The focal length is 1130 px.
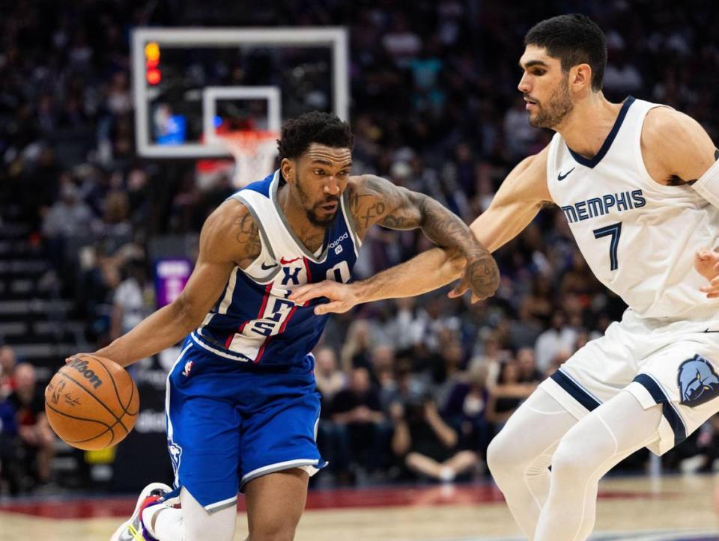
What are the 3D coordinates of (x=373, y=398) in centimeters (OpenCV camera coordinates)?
(16, 149, 1307)

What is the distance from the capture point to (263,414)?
5.20 metres

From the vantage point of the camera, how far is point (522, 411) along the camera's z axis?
16.8 feet

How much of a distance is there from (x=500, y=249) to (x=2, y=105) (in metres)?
8.15

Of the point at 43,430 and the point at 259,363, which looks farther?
the point at 43,430

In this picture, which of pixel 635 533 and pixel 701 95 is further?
pixel 701 95

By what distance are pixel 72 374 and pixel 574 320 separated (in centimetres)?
973

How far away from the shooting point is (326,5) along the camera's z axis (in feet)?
65.3

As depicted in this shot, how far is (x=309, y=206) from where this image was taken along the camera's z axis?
4.99 meters

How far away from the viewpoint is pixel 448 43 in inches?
795

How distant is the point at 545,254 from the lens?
1590 centimetres

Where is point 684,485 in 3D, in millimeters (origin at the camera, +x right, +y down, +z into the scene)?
(3402, 2253, 11812)

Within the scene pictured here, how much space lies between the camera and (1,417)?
12.3m

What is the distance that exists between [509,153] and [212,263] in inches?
539

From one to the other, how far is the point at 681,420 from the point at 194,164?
33.1 feet

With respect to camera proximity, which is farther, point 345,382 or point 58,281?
point 58,281

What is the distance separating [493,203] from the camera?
5.62m

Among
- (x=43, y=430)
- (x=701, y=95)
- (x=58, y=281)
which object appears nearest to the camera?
(x=43, y=430)

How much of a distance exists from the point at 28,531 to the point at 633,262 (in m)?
6.00

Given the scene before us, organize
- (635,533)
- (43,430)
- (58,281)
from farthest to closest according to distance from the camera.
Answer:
(58,281), (43,430), (635,533)

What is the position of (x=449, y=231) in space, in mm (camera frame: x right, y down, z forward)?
(432, -188, 5441)

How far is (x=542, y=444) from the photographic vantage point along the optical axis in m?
5.06

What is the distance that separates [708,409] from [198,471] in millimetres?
2242
